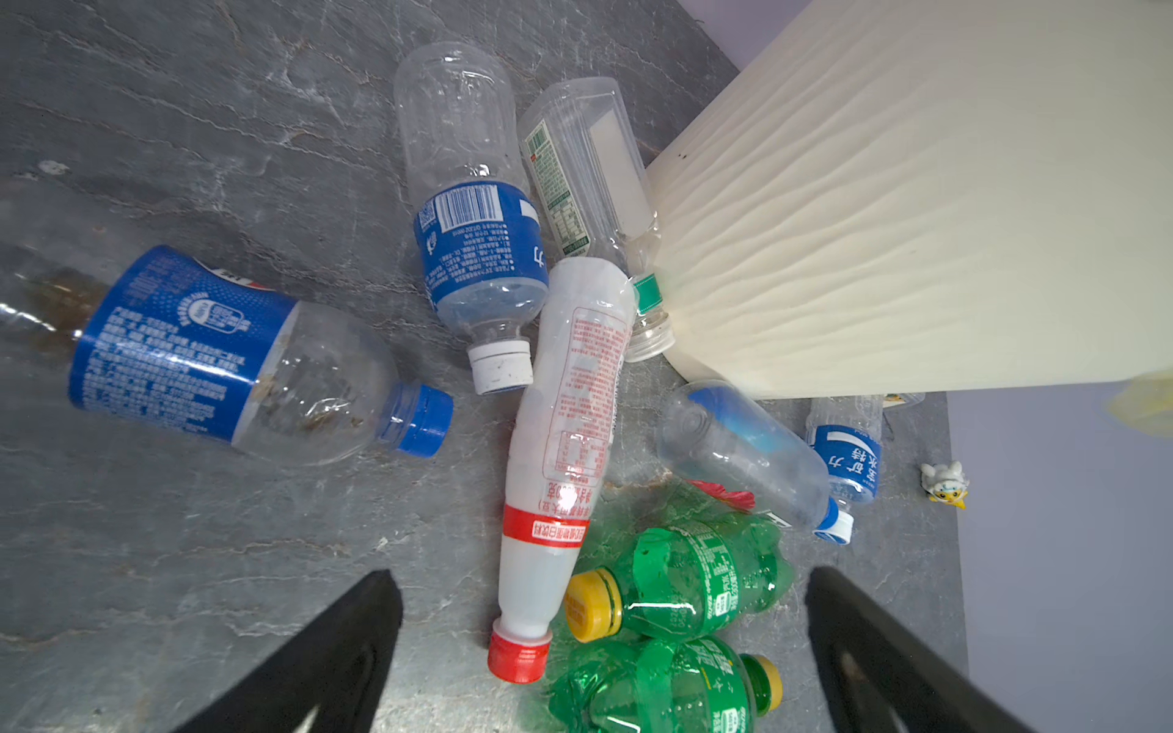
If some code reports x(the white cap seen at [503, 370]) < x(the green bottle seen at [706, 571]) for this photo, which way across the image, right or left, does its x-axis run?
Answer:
Right
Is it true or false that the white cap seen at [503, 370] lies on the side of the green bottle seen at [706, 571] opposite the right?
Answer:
True
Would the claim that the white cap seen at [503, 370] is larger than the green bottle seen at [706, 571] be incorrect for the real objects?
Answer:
Yes
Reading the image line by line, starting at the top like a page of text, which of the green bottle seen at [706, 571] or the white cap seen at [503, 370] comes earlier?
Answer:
The white cap
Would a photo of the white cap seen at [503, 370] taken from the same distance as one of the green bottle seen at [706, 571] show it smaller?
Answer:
Yes
